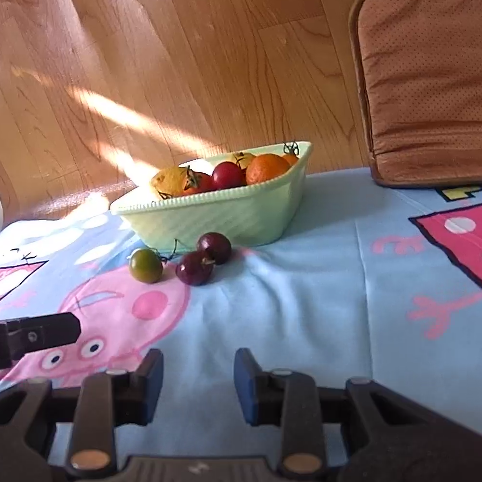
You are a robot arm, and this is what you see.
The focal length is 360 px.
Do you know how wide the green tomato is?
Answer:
28 millimetres.
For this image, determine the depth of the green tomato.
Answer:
280 millimetres.
